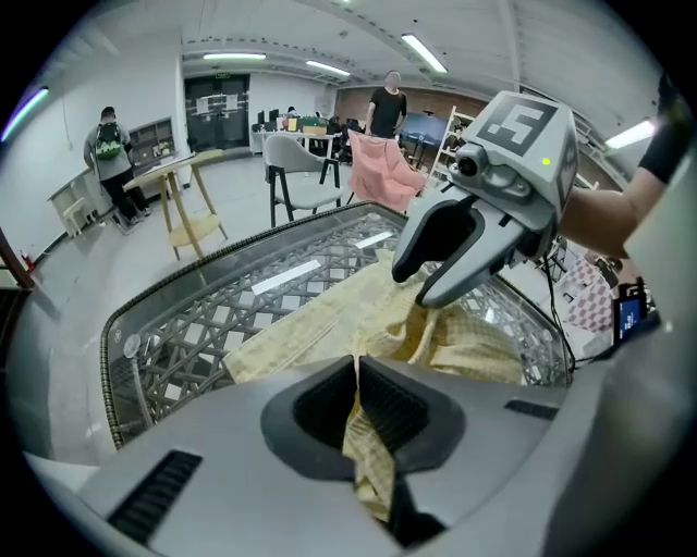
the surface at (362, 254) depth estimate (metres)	0.29
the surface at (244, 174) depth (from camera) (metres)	2.49
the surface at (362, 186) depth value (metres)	1.42
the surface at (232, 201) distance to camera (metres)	1.74
